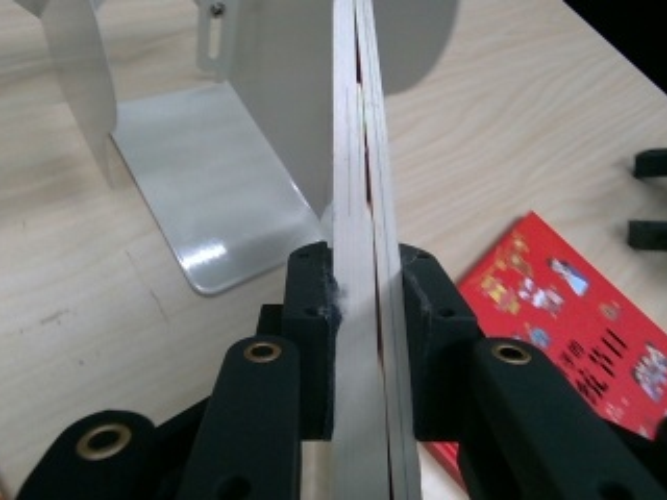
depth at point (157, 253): 23.4 cm
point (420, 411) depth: 7.9 cm
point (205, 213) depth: 25.2 cm
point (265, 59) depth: 25.7 cm
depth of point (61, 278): 21.4 cm
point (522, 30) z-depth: 45.4 cm
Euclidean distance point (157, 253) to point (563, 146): 33.1 cm
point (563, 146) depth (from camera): 38.1 cm
